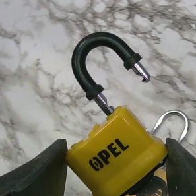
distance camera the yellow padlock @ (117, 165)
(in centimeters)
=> It's 13 cm away.
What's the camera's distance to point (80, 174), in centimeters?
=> Close to 13 cm.
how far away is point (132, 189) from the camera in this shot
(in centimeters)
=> It's 13 cm away.
